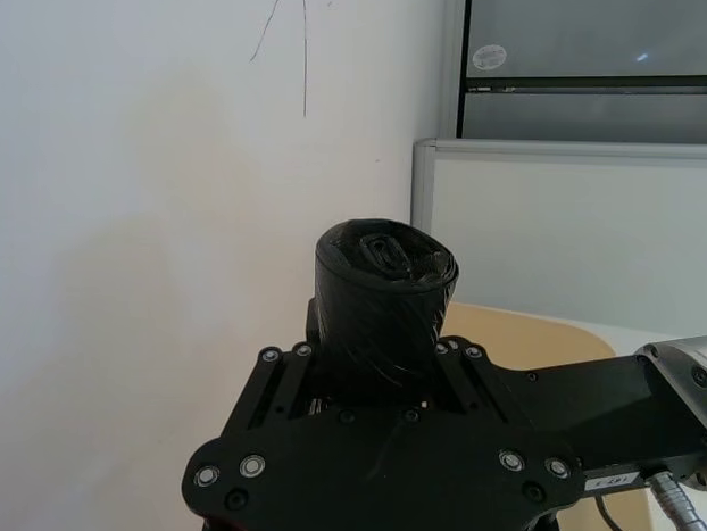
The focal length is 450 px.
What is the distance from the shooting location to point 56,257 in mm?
163

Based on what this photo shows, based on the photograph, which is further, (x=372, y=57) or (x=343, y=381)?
(x=372, y=57)

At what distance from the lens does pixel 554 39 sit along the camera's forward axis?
3.301ft

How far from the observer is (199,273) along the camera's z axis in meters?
0.245

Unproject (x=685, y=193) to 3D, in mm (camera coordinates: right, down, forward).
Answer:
(572, -123, 760)

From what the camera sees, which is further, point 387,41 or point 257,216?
point 387,41

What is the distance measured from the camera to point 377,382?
5.45 inches

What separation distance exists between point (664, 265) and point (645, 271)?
32mm

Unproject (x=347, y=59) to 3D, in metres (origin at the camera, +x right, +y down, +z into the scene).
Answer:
(-0.006, -0.198, 0.429)

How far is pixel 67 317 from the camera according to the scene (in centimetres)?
17.1

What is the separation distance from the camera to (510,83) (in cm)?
106.3

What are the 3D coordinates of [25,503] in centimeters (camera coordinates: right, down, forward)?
(-12.1, 8.8, 16.4)

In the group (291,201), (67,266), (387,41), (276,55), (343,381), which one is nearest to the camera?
(343,381)

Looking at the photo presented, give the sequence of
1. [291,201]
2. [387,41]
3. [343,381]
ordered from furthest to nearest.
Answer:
[387,41] → [291,201] → [343,381]

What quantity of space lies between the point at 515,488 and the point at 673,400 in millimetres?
110

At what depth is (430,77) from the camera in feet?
3.105

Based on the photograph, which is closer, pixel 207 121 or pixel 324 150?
pixel 207 121

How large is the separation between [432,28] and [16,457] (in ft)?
3.167

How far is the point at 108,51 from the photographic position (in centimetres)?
17.1

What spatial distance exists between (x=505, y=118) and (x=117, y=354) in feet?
3.577

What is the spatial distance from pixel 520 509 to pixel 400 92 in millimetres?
680

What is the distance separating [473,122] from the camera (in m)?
1.120

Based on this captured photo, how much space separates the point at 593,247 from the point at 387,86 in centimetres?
50.5
